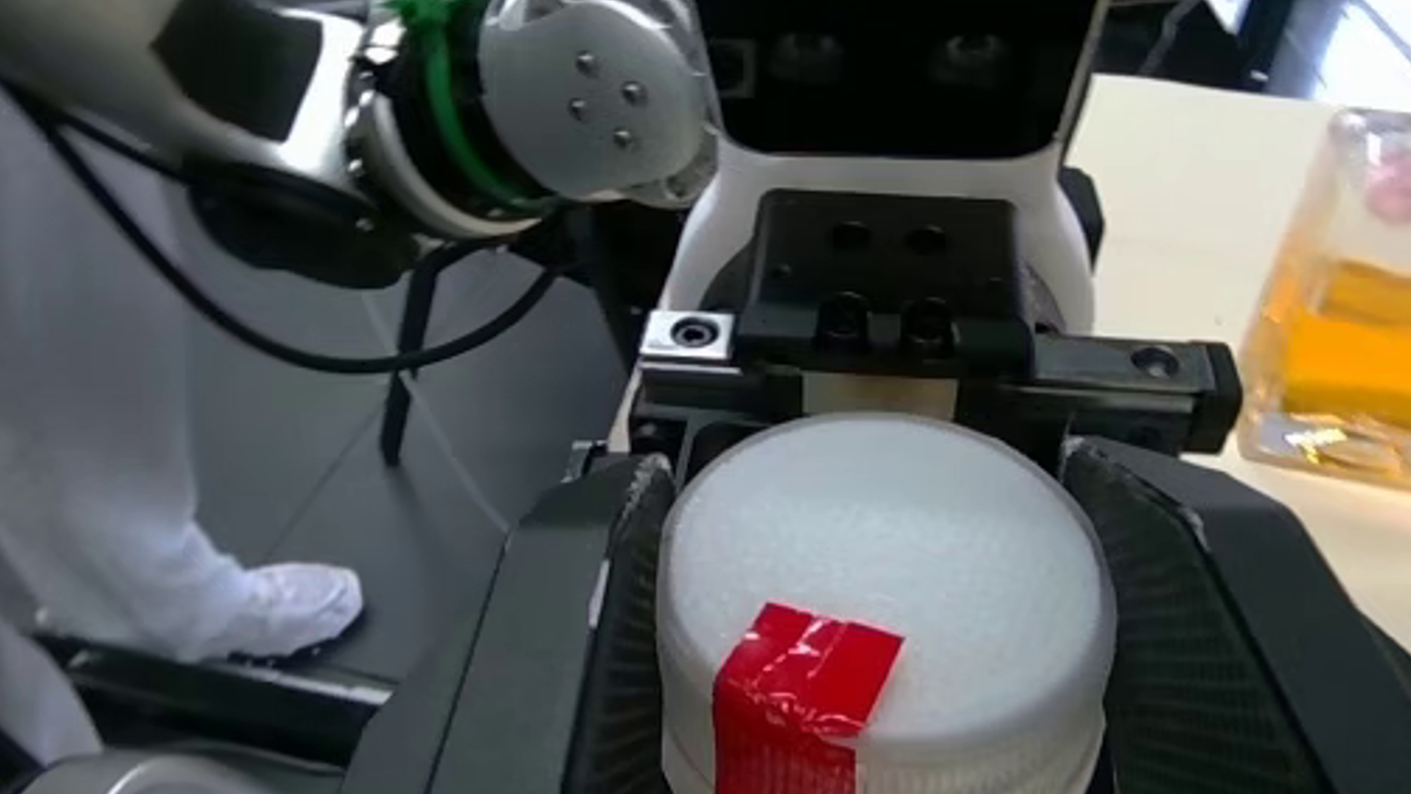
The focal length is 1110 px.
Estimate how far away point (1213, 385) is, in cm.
12.3
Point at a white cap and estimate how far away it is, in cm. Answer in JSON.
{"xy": [913, 526], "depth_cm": 8.7}
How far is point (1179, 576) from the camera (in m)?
0.07
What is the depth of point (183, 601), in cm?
105.6
